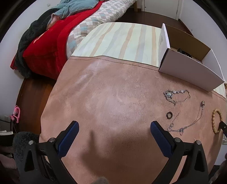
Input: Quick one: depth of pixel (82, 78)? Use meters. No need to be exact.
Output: That's 0.19 m.
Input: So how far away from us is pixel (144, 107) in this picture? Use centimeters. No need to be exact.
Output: Approximately 15 cm.
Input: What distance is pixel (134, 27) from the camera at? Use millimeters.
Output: About 238 mm from the camera.
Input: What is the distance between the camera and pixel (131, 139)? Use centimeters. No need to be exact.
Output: That's 14 cm.
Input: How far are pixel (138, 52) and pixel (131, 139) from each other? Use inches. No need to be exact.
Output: Around 8 in, point to point.
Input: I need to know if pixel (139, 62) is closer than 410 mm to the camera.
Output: Yes
